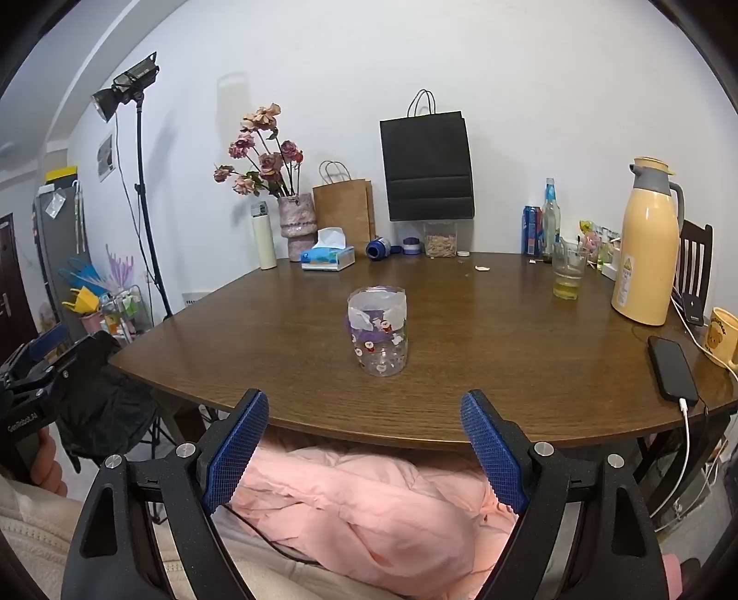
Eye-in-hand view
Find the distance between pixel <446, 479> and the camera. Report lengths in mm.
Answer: That's 282mm.
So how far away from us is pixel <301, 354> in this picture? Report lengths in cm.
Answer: Roughly 40.3cm.
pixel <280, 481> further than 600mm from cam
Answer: nope
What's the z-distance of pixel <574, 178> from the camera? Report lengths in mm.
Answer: I'd say 681mm.
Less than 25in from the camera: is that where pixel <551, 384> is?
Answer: yep
